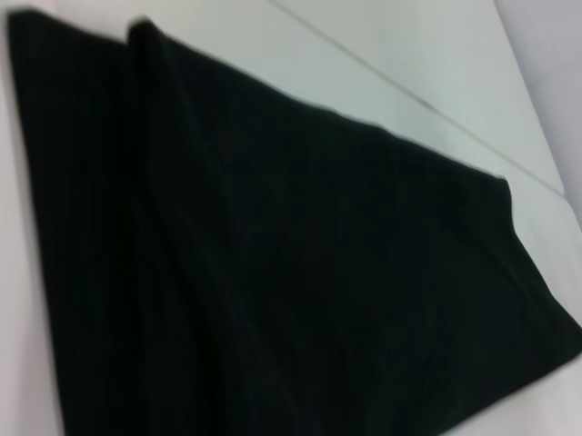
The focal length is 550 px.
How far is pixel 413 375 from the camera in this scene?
31.9cm

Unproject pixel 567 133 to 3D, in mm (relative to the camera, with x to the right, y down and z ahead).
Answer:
(445, -137, 880)

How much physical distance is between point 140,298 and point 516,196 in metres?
0.558

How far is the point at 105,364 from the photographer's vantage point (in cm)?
18.6

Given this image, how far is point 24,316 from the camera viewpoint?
0.179 meters

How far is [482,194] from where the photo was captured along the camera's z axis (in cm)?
50.9

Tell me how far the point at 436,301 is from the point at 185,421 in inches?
8.98

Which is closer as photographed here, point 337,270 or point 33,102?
point 33,102

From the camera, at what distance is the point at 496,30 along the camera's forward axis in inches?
35.90

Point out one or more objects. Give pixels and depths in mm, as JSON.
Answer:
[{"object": "black shirt", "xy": [272, 273], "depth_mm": 261}]

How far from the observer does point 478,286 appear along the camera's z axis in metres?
0.438

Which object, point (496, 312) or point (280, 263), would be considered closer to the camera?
point (280, 263)

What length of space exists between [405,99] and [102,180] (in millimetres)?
354

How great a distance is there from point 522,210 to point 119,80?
54.4 centimetres

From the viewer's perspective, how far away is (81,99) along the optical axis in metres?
0.216

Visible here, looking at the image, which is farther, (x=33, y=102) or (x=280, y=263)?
(x=280, y=263)

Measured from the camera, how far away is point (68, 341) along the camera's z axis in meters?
0.183

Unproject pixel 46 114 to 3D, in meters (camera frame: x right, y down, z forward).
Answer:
(-0.087, -0.039, 0.205)
